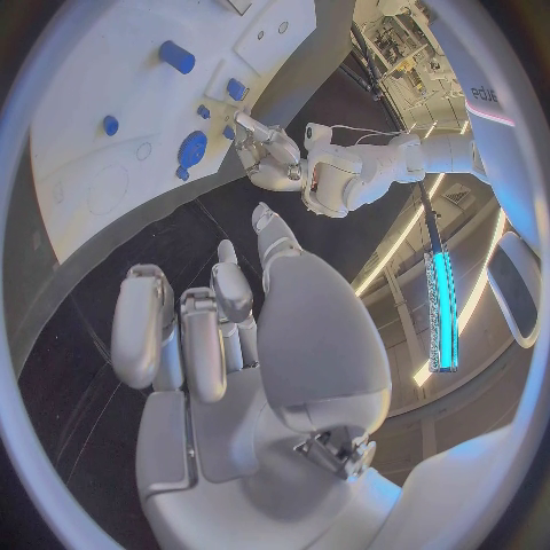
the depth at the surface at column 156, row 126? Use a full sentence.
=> The estimated depth of the surface at column 156, row 126 from the camera is 4.8 inches.
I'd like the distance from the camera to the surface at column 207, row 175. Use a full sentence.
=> The surface at column 207, row 175 appears at a camera distance of 14.2 inches.
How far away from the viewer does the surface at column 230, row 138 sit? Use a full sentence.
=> The distance between the lens and the surface at column 230, row 138 is 11.0 inches.
